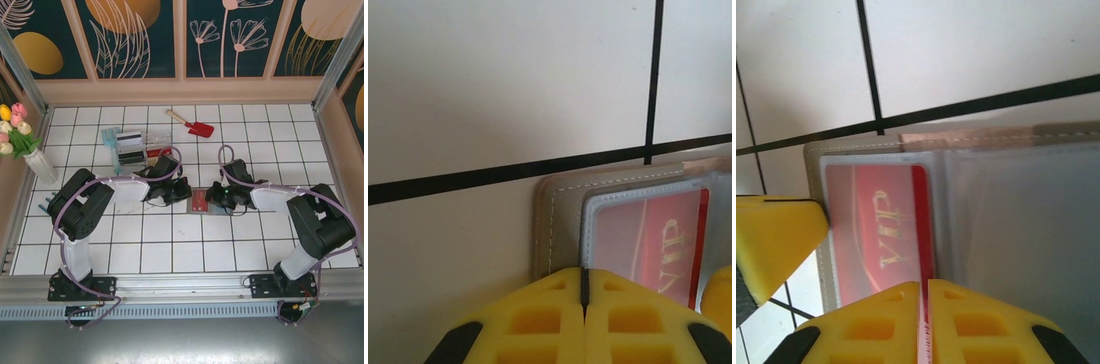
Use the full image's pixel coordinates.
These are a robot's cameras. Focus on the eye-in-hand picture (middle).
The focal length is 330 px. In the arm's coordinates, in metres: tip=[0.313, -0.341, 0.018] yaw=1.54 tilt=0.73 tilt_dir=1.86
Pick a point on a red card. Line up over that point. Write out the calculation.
Red card: at (649, 234)
Where the gripper would land: (567, 273)
Gap right in the image ≈ 0.029 m
Gap up in the image ≈ 0.007 m
Image right, in the arm's axes = (cos(yaw), sin(yaw)) = (cos(1.54), sin(1.54)) = (0.031, 1.000)
Image up, in the arm's axes = (-sin(yaw), cos(yaw)) = (-1.000, 0.031)
Move = gap right × image right + gap up × image up = 0.029 × (0.031, 1.000) + 0.007 × (-1.000, 0.031) = (-0.006, 0.029) m
New position = tip + move = (0.313, -0.341) + (-0.006, 0.029) = (0.307, -0.312) m
Distance to move = √((-0.006)² + 0.029²) = 0.030 m
Lined up already (within 0.02 m)? 0.030 ≥ 0.02, so no
